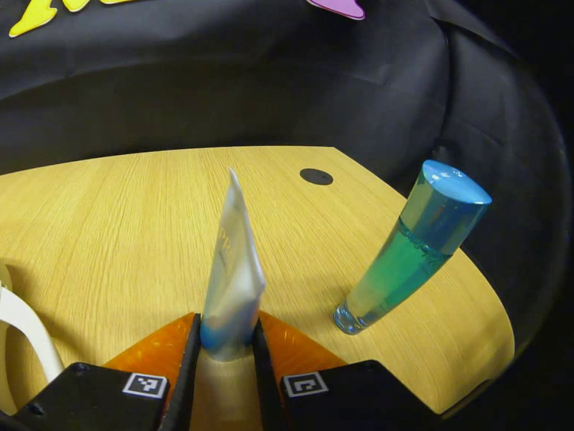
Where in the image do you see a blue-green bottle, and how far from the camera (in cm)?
[410, 245], 9.8 cm

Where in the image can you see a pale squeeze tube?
(232,271)

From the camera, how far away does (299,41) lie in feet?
1.007

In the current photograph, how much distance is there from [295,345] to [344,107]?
476mm

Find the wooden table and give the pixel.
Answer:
(115, 219)

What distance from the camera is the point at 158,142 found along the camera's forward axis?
335 millimetres

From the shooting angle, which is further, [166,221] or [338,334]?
[166,221]

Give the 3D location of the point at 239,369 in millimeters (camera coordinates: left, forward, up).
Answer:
(22, 116, -108)

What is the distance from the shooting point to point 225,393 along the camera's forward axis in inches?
3.91

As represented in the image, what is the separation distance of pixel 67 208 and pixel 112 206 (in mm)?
65

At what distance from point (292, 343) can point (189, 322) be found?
2.41 inches

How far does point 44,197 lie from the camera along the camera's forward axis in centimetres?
18.5

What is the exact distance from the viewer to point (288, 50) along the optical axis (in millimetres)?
314

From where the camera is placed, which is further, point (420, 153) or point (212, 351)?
point (420, 153)

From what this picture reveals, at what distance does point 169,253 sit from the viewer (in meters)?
0.173

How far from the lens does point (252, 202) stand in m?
0.258

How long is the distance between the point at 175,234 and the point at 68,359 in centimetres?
15.6

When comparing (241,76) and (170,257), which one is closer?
(170,257)

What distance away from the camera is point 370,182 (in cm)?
36.5

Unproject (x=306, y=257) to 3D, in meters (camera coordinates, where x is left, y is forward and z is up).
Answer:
(-0.018, 0.202, -0.041)
